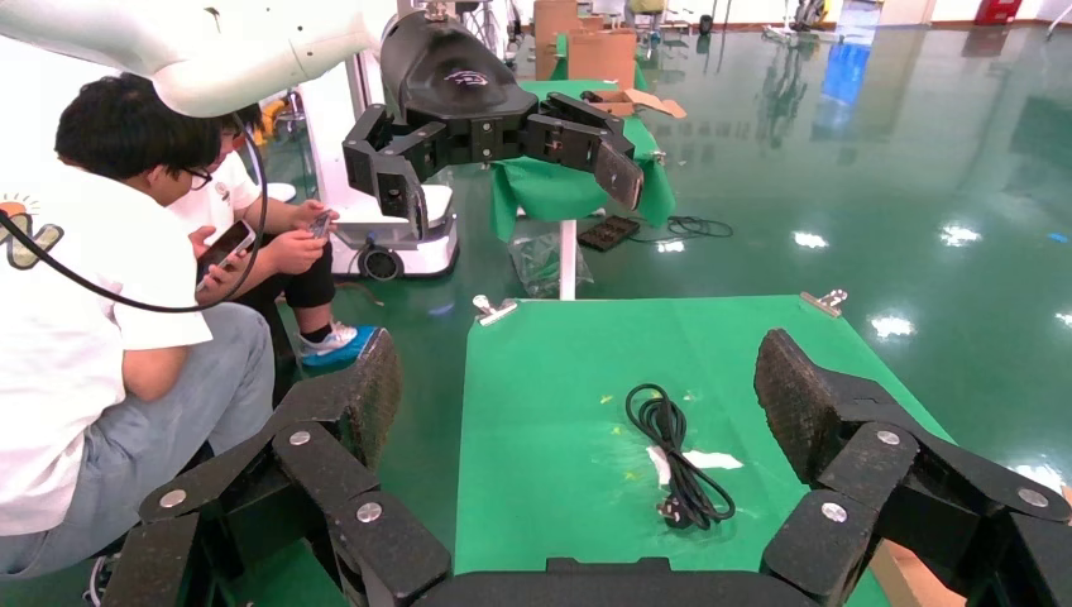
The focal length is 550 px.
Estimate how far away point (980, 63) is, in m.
5.259
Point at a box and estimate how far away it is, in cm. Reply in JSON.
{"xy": [601, 49], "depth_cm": 350.2}
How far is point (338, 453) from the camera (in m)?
0.094
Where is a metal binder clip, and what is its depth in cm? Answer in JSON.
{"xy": [493, 315], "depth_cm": 91.2}
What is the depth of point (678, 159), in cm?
355.6
